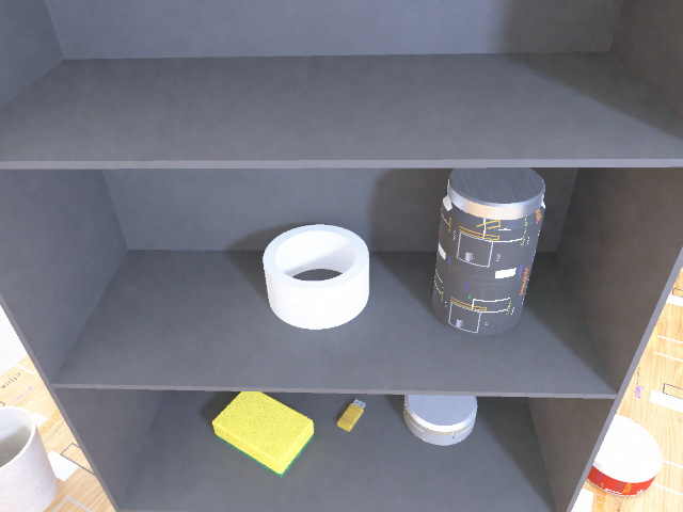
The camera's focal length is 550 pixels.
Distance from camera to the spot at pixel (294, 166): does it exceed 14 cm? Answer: yes
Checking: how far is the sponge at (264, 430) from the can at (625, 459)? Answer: approximately 39.3 cm
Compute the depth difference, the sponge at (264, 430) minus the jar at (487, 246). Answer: approximately 20.2 cm
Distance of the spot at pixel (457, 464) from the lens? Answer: approximately 62.1 cm
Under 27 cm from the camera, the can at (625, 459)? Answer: no
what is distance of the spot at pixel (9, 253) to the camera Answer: approximately 40.9 cm
